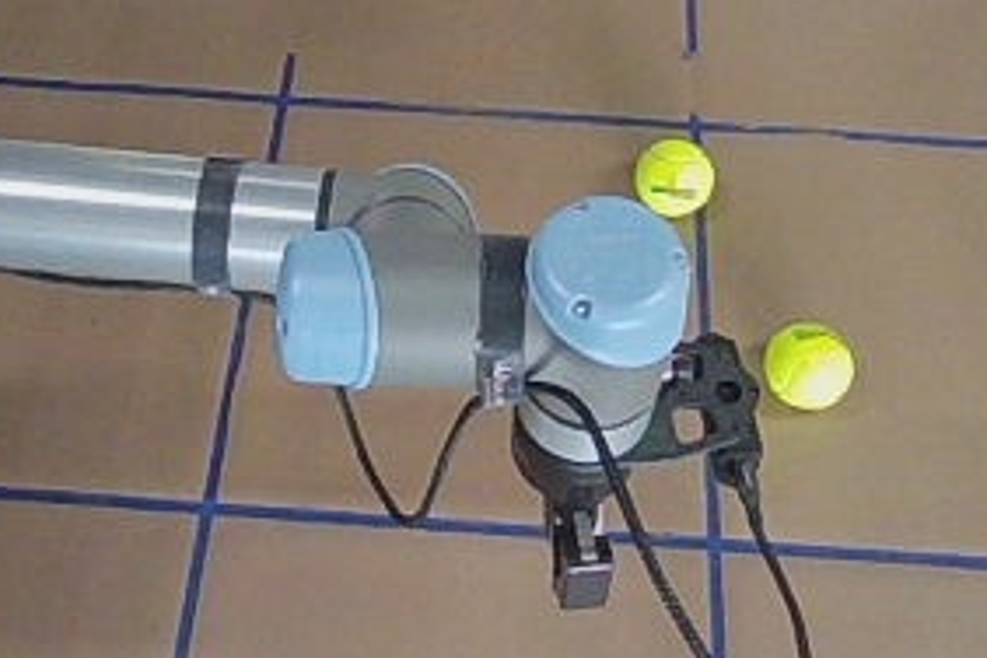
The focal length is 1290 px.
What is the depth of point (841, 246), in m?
1.162
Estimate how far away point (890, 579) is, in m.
0.991
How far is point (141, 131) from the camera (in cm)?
123.1
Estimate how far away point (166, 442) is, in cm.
105.6
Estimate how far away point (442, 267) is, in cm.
60.7
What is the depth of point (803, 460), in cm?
104.7
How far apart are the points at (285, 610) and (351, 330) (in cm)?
46.9
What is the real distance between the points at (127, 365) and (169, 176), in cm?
41.3
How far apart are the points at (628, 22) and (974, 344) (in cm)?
44.8
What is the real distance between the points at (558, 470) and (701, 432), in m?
0.081
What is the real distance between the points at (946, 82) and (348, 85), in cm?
58.7
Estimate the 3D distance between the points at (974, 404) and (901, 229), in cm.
17.2
